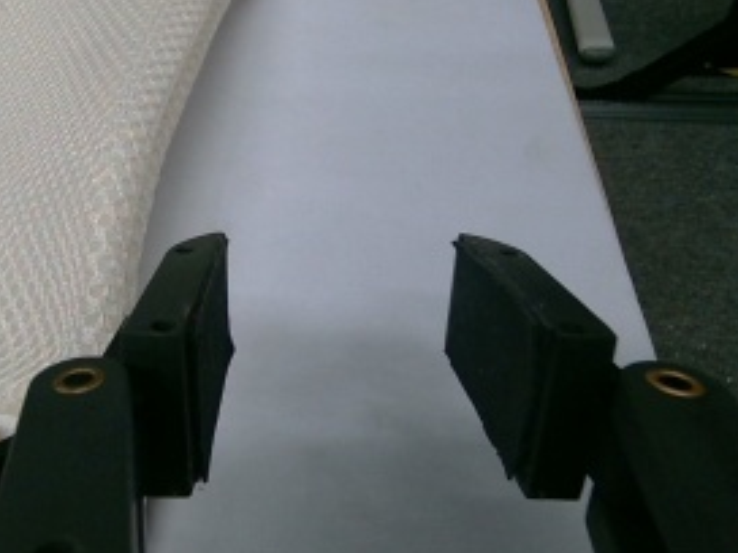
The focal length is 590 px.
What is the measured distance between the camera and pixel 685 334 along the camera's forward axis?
912 mm

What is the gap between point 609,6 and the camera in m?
1.437

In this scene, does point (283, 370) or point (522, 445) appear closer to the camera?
point (522, 445)

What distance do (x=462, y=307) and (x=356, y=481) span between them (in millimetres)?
48

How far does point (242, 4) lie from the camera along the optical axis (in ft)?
0.772

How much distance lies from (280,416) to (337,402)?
13 mm

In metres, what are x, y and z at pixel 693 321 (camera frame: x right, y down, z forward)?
(0.465, 0.065, 0.926)

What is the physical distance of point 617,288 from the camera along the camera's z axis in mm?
155

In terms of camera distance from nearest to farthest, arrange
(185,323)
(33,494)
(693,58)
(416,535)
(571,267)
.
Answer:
(33,494), (185,323), (416,535), (571,267), (693,58)

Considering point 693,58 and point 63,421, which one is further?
point 693,58

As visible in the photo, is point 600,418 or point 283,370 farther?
point 283,370

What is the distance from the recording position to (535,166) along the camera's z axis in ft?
0.594

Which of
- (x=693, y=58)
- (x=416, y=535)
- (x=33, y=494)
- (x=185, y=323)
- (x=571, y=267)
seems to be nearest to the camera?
(x=33, y=494)

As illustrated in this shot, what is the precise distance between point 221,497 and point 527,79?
16.4 centimetres

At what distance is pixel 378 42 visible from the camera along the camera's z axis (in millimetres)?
219

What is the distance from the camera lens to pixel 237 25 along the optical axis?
226 millimetres

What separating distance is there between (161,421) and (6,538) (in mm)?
27

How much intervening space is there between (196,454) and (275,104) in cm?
14.6

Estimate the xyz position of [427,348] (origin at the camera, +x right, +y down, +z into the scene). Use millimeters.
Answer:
(13, 17, 145)

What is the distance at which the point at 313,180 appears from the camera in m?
0.176

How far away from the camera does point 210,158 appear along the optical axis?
7.13 inches

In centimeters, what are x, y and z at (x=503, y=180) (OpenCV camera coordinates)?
(3.8, -2.8, 17.8)

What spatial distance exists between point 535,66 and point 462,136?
46 millimetres
